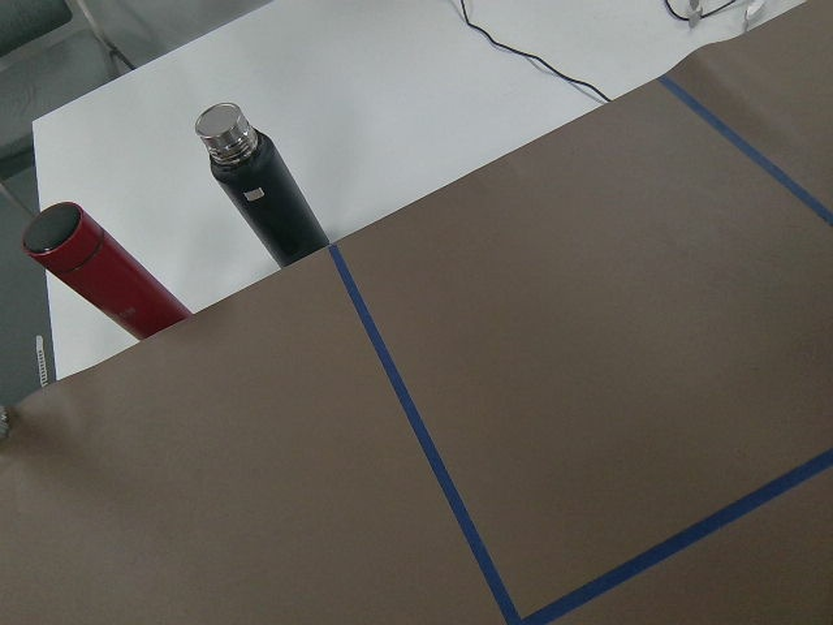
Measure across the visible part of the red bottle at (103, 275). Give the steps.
Physical size ≈ 6.2 cm
Edge pixels: (83, 297), (126, 251)
Apparent size = √((126 - 83)² + (297 - 251)²) = 63 px
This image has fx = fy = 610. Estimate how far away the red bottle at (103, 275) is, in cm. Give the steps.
Depth = focal length × physical size / apparent size = 610 × 6.2 / 63 = 60.0 cm
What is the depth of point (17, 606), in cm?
51.4
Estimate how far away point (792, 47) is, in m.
0.634
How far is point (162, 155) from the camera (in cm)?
94.9
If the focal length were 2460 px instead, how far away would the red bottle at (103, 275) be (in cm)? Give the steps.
Depth = focal length × physical size / apparent size = 2460 × 6.2 / 63 = 242.1 cm
